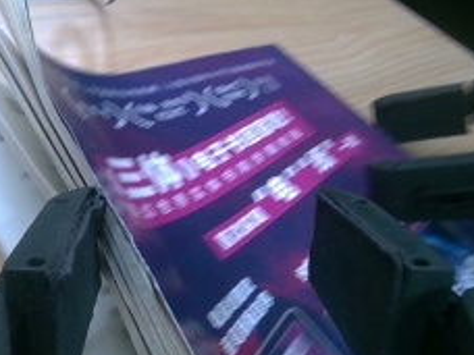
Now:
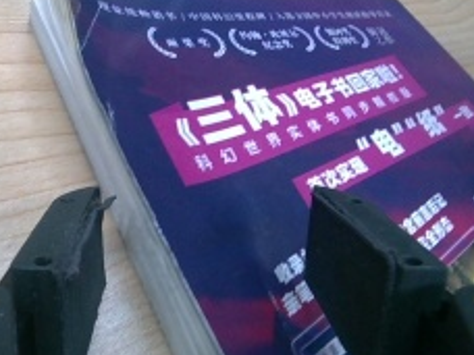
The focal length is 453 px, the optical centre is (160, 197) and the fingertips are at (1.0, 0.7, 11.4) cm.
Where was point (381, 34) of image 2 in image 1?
[268, 81]
